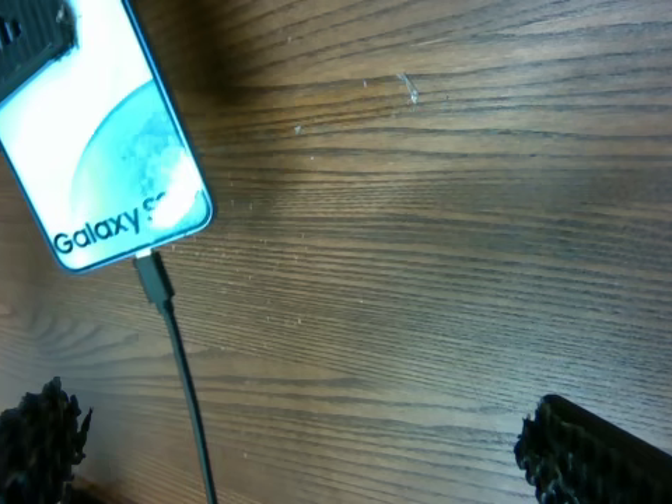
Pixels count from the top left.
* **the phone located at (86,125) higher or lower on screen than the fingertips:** Higher
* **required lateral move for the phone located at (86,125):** Left
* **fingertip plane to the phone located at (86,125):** 105 mm
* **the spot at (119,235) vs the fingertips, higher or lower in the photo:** Higher
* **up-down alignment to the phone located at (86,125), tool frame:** Up 43 mm
